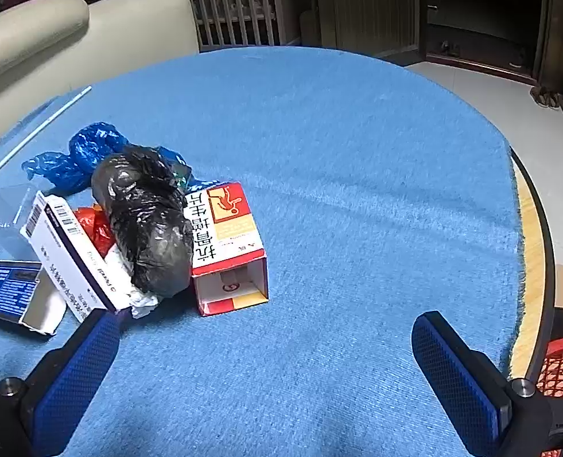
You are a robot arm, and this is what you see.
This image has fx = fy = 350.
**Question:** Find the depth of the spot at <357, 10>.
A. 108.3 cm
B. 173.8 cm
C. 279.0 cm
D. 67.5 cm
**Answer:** B

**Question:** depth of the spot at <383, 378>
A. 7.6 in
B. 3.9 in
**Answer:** A

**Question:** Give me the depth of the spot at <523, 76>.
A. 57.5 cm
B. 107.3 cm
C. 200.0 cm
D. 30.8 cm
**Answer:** C

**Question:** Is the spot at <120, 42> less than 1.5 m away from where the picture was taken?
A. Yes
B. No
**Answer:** A

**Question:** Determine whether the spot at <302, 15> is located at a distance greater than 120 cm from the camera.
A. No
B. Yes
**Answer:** B

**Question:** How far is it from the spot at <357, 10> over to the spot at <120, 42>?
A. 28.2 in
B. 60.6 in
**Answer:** B

